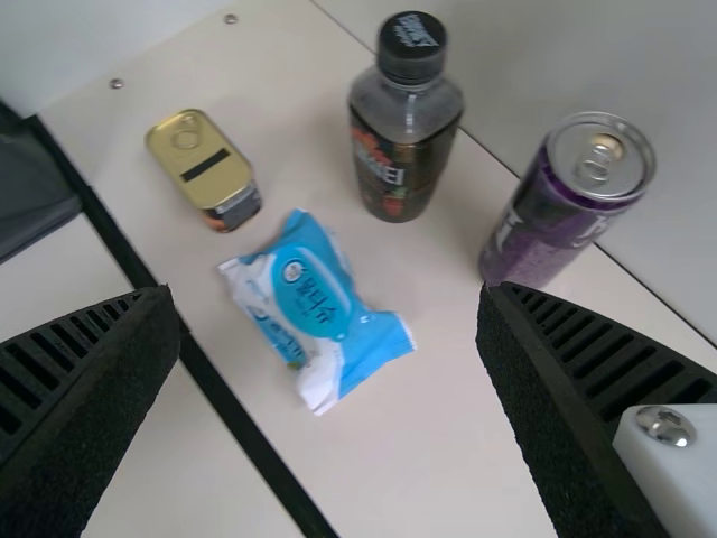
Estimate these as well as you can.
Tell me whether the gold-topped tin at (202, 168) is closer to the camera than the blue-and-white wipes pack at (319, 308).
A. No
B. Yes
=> A
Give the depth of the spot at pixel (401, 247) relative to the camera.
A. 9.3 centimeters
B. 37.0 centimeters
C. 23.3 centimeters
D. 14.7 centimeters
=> B
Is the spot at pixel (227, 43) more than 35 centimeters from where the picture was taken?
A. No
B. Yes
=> B
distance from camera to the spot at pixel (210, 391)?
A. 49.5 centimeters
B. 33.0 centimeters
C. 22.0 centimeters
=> B
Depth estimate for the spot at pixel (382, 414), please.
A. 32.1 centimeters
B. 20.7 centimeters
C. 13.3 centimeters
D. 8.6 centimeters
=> A
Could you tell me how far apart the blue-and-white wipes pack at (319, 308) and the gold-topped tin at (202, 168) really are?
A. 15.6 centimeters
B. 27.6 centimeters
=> A
